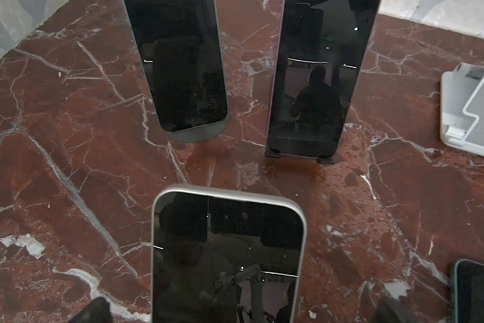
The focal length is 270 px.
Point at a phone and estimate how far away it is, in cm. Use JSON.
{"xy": [331, 3], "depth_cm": 19.9}
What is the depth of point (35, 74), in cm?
35.9
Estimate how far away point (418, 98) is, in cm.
33.2
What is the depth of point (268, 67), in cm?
36.1
